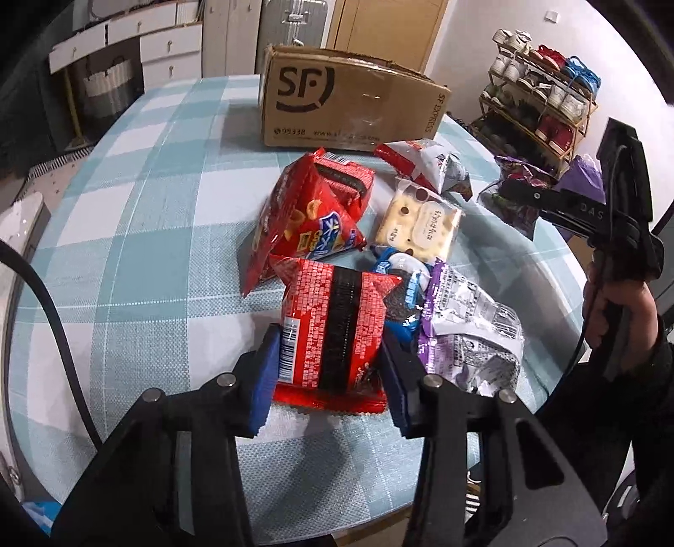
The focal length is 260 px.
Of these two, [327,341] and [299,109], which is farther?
[299,109]

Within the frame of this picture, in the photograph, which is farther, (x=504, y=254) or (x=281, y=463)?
(x=504, y=254)

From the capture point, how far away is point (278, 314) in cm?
17.4

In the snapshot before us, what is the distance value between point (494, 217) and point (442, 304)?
0.24 meters

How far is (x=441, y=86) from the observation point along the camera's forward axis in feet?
0.81

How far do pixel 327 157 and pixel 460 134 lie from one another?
1.522 ft

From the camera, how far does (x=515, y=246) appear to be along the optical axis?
0.940 feet

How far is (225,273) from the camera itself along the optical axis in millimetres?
184

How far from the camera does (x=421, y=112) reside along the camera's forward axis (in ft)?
0.91

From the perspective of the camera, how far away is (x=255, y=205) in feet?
0.76

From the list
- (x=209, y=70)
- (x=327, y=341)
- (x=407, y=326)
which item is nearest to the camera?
(x=327, y=341)

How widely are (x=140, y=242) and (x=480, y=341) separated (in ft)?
0.91

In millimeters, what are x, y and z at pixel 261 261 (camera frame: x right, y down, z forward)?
(-43, -2, 160)

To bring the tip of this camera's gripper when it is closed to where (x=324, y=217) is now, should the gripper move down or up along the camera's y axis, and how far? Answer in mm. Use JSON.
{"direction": "up", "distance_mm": 64}

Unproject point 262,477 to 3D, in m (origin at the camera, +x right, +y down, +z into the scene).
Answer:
(-0.039, 0.123, 0.108)

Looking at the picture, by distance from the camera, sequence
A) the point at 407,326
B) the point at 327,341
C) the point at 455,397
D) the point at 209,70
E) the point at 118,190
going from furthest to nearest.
the point at 209,70
the point at 118,190
the point at 407,326
the point at 327,341
the point at 455,397

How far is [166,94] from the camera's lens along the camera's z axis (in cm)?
40.4

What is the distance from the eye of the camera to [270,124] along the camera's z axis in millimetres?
260

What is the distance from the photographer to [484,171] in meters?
0.41

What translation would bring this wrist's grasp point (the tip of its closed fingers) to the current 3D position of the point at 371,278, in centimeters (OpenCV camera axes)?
(1.8, -2.9, -1.8)

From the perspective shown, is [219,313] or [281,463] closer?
[281,463]

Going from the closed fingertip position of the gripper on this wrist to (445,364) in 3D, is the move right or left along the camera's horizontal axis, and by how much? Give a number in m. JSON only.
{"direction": "right", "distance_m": 0.070}

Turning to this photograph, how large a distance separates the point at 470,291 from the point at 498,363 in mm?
58

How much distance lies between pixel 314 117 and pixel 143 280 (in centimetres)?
24.4

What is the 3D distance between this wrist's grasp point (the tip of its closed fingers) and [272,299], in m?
0.07

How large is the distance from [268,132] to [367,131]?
0.399 ft

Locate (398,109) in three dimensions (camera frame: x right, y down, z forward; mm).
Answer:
(84, -190, 269)
